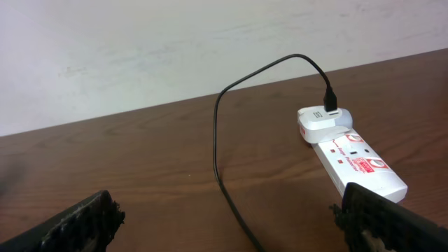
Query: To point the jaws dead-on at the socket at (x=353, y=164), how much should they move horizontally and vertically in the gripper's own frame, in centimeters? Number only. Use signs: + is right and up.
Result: +16.2, -8.8
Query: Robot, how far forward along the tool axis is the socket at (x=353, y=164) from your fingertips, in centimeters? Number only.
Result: 16.3
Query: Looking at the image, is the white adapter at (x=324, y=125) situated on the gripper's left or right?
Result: right
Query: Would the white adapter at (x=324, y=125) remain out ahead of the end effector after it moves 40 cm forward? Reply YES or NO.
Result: NO
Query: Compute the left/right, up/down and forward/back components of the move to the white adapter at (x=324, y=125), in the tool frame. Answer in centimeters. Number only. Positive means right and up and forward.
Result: +14.2, -6.1, +21.6
